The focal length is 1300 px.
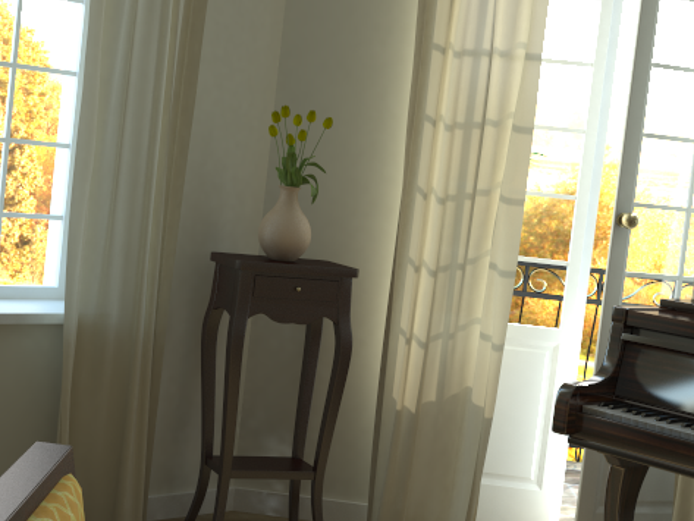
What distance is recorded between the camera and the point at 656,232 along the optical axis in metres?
5.64

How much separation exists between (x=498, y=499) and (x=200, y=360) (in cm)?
153

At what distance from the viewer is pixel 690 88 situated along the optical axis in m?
5.63

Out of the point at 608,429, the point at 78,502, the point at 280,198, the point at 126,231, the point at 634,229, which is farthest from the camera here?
the point at 634,229

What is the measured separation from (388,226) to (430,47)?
761mm

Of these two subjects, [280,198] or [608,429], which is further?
[280,198]

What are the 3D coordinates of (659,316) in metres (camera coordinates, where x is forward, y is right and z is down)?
(4.24, 0.97, 0.17)

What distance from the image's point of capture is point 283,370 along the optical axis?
18.2 feet

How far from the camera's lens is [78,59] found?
16.7ft

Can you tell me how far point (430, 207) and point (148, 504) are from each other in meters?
1.66

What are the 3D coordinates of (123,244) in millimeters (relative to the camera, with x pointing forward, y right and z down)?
(4799, -831, -60)

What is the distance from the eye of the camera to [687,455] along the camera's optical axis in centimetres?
393

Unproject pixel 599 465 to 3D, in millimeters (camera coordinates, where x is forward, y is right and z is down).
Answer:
(5625, 1045, 859)

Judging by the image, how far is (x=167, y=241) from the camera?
4.96 meters

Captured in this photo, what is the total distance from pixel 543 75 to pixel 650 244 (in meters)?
0.86

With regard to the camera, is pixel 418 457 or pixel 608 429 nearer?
pixel 608 429

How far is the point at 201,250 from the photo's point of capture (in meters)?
5.29

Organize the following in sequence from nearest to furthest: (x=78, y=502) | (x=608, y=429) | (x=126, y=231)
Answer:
1. (x=78, y=502)
2. (x=608, y=429)
3. (x=126, y=231)

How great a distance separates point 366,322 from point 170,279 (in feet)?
3.19

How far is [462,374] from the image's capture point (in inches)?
216

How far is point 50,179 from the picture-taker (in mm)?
5093

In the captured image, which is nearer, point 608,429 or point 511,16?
point 608,429

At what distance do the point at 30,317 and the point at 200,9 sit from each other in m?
1.33
